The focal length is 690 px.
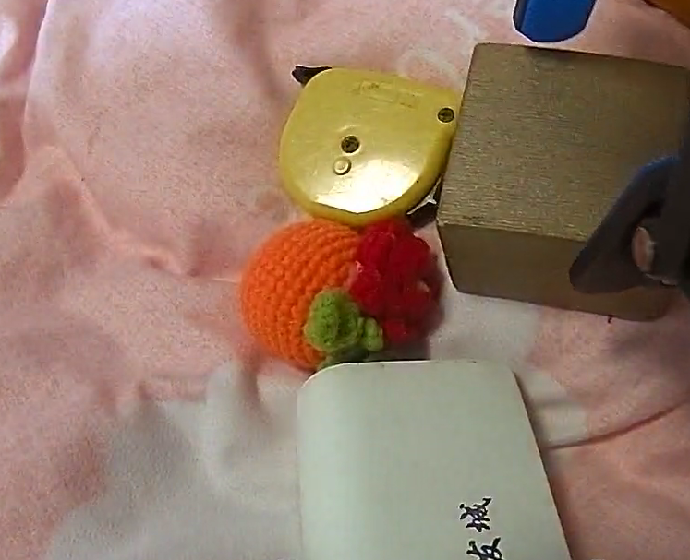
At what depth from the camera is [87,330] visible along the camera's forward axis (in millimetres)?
215

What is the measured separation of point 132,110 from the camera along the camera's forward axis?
238mm

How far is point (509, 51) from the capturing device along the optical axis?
17.8cm

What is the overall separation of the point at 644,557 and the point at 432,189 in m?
0.120

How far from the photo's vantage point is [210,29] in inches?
9.12

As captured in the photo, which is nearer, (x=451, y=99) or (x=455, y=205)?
(x=455, y=205)

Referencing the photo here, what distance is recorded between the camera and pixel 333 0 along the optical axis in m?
0.235

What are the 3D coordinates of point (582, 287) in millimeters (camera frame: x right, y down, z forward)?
(51, 1, 143)

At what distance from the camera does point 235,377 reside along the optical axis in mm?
198

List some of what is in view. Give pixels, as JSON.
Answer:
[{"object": "white glasses case", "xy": [439, 536]}]

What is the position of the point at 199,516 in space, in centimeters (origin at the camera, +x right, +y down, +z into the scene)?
(-3.9, 6.0, 17.1)

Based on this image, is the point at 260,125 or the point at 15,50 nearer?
the point at 260,125

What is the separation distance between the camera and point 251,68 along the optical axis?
0.230 meters

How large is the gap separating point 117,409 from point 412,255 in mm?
94

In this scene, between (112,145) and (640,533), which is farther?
(112,145)

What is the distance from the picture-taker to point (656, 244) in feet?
0.320

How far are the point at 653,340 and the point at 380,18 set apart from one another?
0.454ft

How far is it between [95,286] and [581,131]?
0.163 meters
